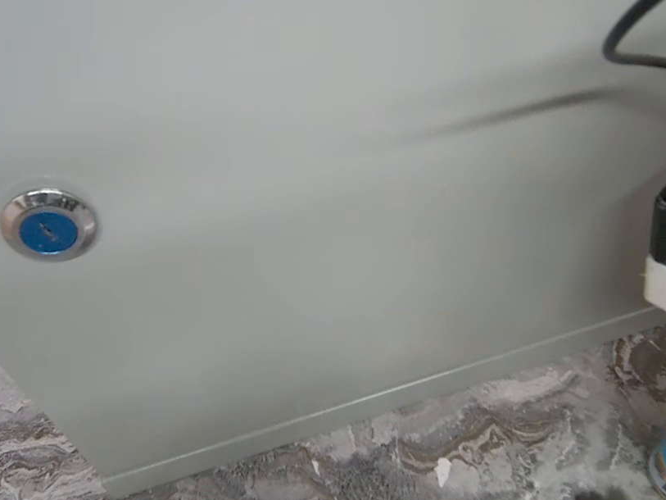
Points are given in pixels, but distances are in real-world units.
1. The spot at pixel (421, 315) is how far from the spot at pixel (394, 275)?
They're about 32 millimeters apart.
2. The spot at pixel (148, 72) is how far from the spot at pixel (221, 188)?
They're about 43 millimeters apart.
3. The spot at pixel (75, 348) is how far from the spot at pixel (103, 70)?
They're about 107 millimeters apart.
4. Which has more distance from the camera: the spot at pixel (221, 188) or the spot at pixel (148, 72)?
The farther one is the spot at pixel (221, 188).
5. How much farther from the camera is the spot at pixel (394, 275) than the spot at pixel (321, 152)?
By about 54 millimeters.
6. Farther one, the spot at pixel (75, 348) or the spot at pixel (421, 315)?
The spot at pixel (421, 315) is further.
